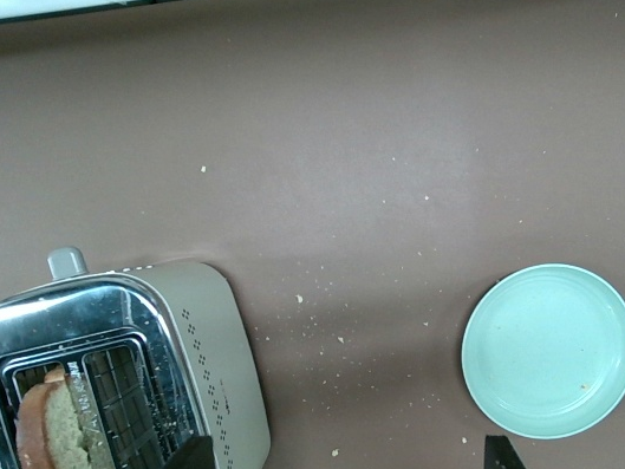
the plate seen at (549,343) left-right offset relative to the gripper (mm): 205 right
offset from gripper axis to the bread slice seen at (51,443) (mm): 211 left / 65 down
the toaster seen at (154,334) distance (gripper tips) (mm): 230
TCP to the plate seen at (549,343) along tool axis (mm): 358
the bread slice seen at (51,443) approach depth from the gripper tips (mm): 135
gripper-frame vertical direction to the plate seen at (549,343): down
